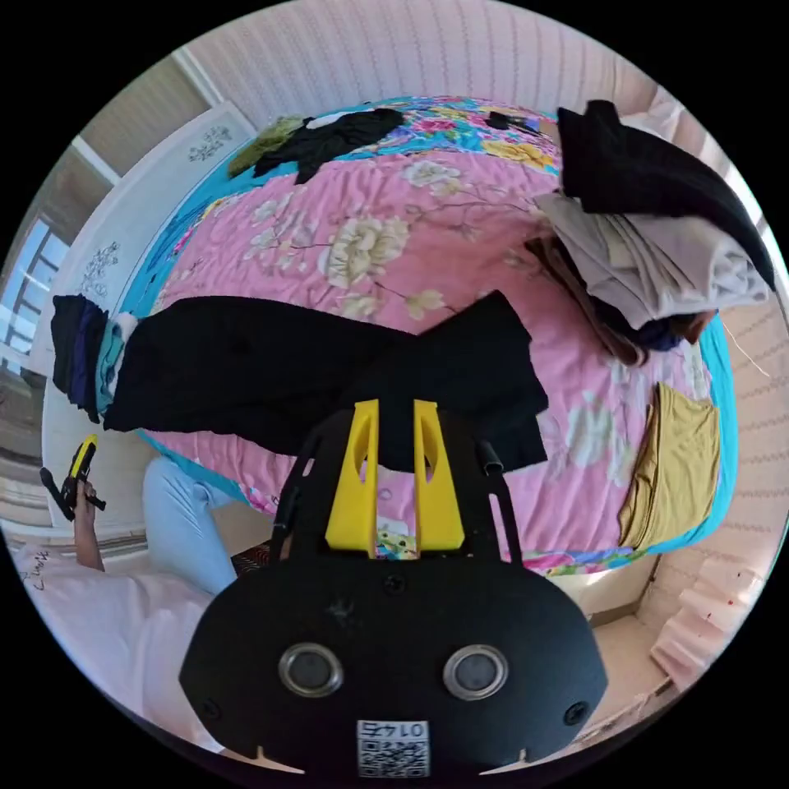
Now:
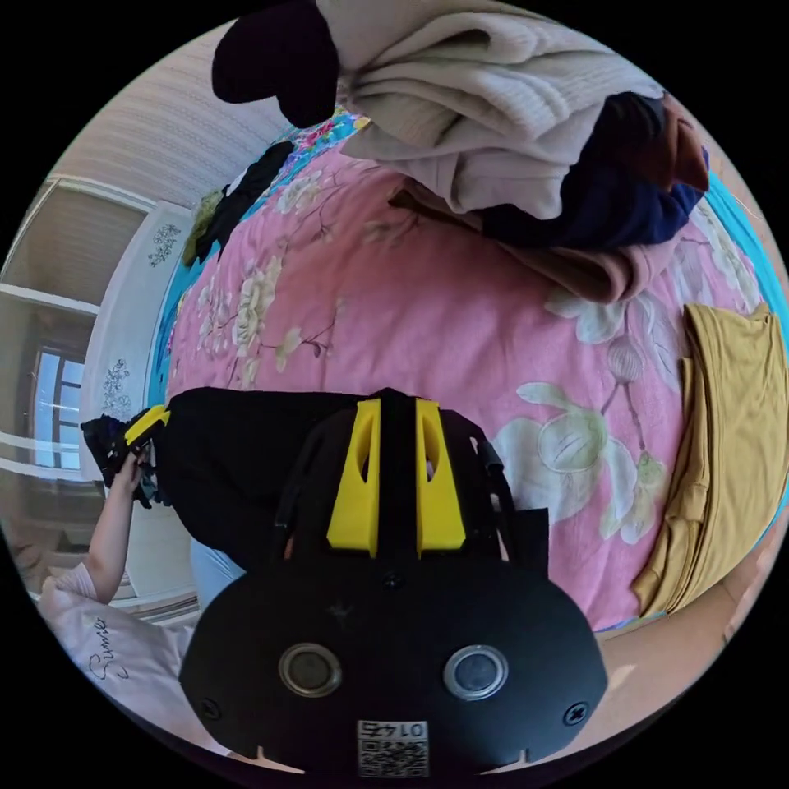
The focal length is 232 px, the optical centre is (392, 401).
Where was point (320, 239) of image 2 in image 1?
[460, 232]
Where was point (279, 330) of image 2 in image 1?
[409, 284]
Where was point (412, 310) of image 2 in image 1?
[537, 326]
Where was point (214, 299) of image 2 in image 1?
[285, 217]
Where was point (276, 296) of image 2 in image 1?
[404, 254]
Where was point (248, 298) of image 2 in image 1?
[353, 237]
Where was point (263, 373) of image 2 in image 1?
[388, 313]
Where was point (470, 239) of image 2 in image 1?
[573, 302]
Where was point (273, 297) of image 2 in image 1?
[399, 252]
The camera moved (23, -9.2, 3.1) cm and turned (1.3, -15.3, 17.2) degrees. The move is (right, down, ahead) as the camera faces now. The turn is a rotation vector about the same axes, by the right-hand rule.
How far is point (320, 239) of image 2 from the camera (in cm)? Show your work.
Match in image 1: (460, 232)
Lens distortion: too large to triangulate
Depth ≈ 29.3 cm
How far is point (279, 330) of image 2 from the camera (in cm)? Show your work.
Match in image 1: (409, 284)
Lens distortion: too large to triangulate
Depth ≈ 30.6 cm
